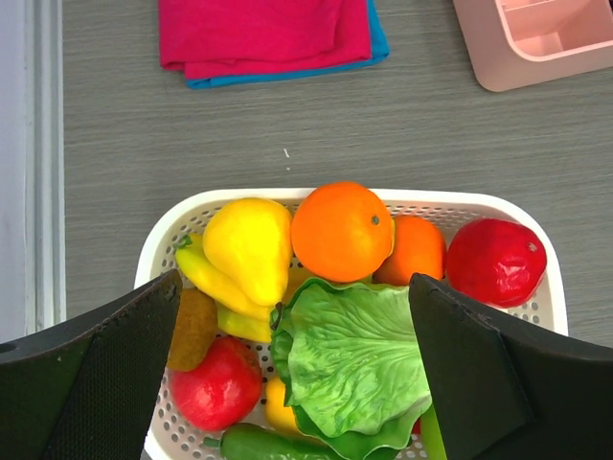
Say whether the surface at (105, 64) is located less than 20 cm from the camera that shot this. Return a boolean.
false
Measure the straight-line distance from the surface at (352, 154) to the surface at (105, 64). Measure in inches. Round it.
Straight line: 12 in.
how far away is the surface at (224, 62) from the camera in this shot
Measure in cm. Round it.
About 39 cm from the camera.
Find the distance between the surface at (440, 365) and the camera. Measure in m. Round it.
0.12 m or so.
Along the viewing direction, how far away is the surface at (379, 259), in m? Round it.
Its depth is about 0.28 m.
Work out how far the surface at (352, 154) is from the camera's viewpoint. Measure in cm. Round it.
It's about 41 cm away.
